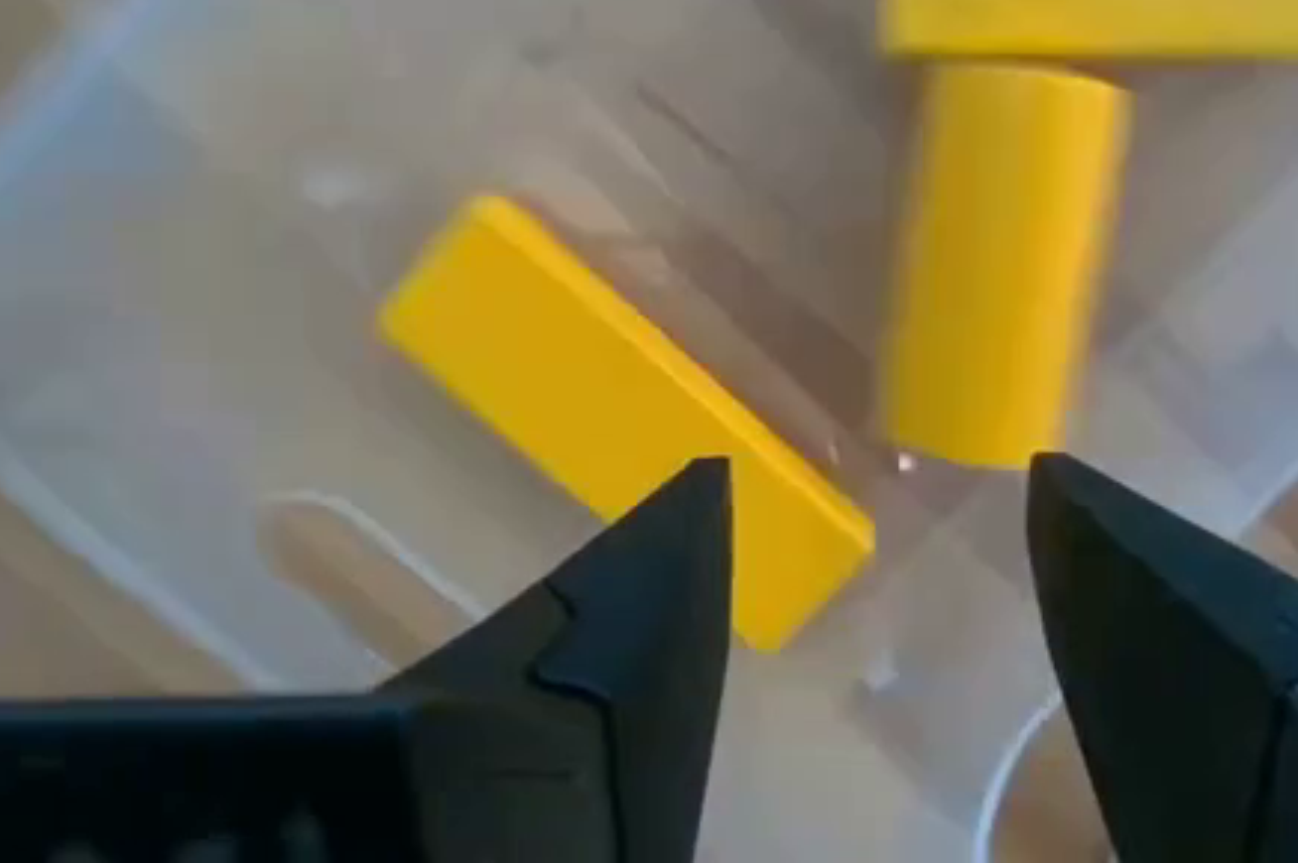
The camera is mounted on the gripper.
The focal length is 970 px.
The yellow cylinder near (x=1007, y=224), length end to end? I need it in centimetres. Reply in plain English. 6.2 cm.
Jaw opening for the yellow cylinder near (x=1007, y=224)? I need it in centimetres. Reply in plain English. Maybe 3.2 cm.
What's the distance from my viewpoint to the yellow cylinder near (x=1007, y=224)? I need it in centimetres. Reply in plain English. It's 14.9 cm away.
Where along the depth axis is the yellow bar near (x=504, y=316), counting from the camera? I need it in centimetres. Reply in plain English. I'd say 16.1 cm.
